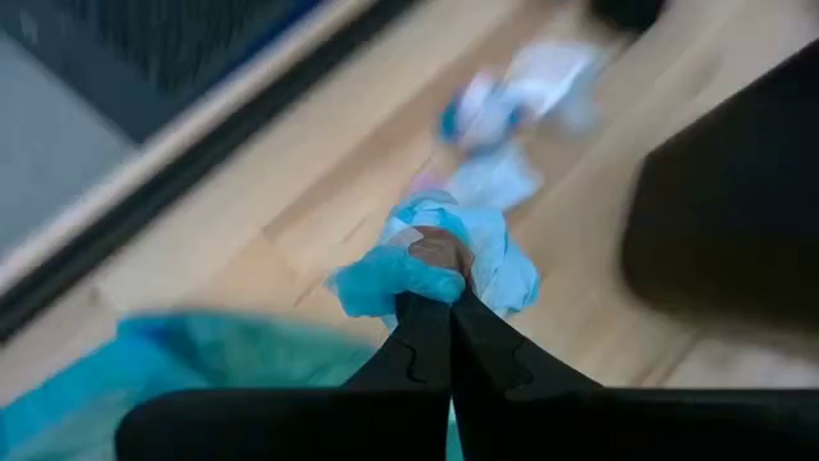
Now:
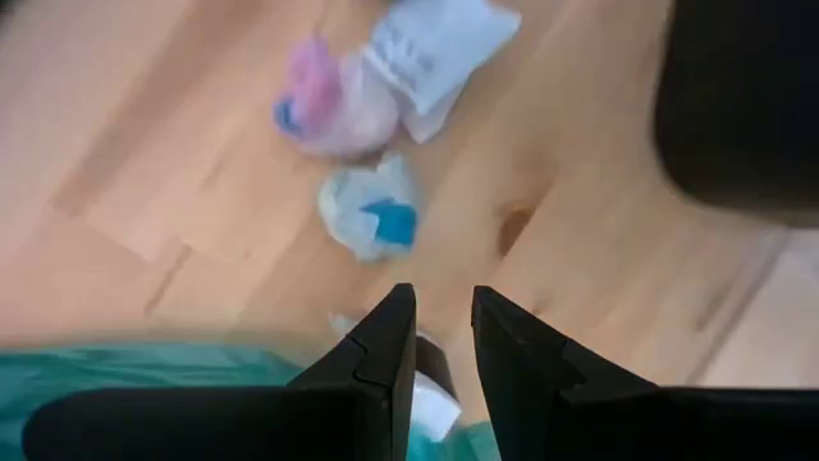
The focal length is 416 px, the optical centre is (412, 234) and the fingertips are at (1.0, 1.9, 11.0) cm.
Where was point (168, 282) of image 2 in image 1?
[307, 292]
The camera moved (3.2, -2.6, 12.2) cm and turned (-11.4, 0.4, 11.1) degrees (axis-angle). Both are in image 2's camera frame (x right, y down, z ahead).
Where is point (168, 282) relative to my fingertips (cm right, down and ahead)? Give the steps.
In image 1: (307, 292)
Lens distortion: small
Without the rotation = (307, 292) rotated by (11.4, -0.4, -11.1) degrees = (310, 229)
Disparity in x = 310 − 168 = 142 px
Pixels from centre = 310 − 412 = -102 px
Depth = (focal length × move right − pixels from centre × move ahead) ÷ disparity = (416 × 3.2 − (-102) × 12.2) ÷ 142 = (1331.2 − (-1244.4)) ÷ 142 = 2575.6 ÷ 142 = 18.1 cm
Right of the camera = (x − centre x) × depth ÷ focal length = (168 − 412) × 18.1 ÷ 416 = -10.6 cm
Down from the camera = (y − centre y) × depth ÷ focal length = (282 − 234) × 18.1 ÷ 416 = 2.1 cm
From the fingertips = (right, down, depth) − fingertips = (-10.6, 2.1, 18.1) − (1.0, 1.9, 11.0) = (-11.6, 0.2, 7.1) cm
Between the fingers? no
